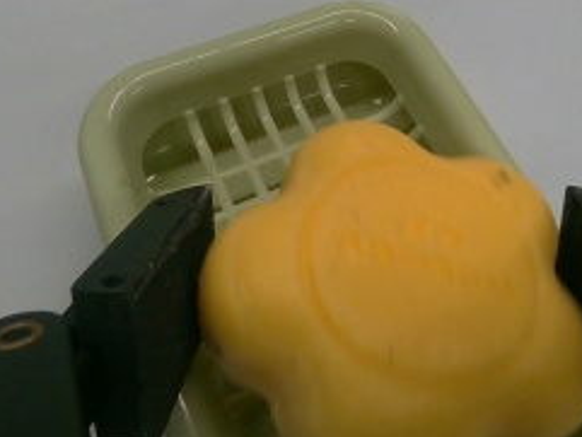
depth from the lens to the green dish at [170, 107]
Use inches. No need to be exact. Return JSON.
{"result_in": 5}
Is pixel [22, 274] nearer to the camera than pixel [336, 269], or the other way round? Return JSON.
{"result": "pixel [336, 269]"}
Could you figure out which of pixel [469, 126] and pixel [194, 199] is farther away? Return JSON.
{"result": "pixel [469, 126]"}
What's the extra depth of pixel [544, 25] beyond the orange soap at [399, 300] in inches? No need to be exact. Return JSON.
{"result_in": 4}
